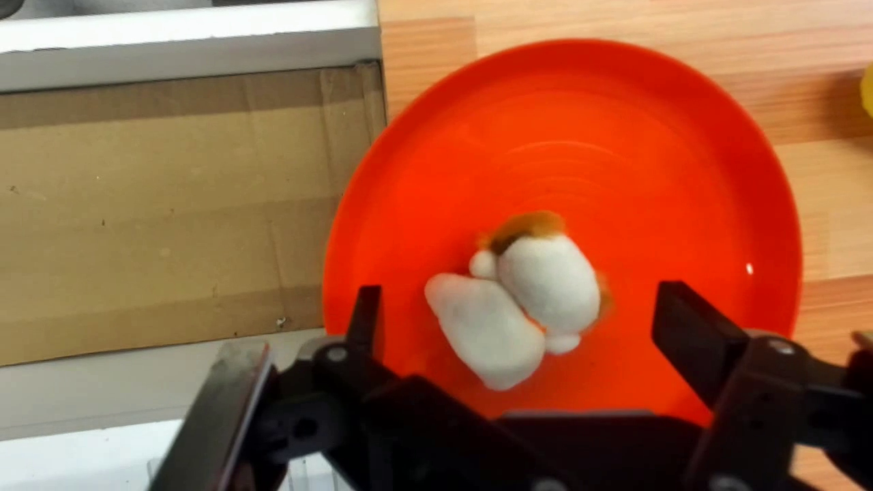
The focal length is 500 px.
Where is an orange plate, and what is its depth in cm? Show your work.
Location: (614, 149)
Edges: (333, 220), (800, 238)
Span in the image = √((800 - 333)² + (238 - 220)²) = 467 px
True span ≈ 17.9 cm
Depth = focal length · true span / span in the image = 500 · 17.9 / 467 = 19.2 cm
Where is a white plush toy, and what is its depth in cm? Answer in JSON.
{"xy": [550, 284], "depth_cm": 17.7}
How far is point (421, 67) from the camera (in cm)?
20.9
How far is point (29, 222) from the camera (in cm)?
29.2
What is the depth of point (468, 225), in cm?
20.8
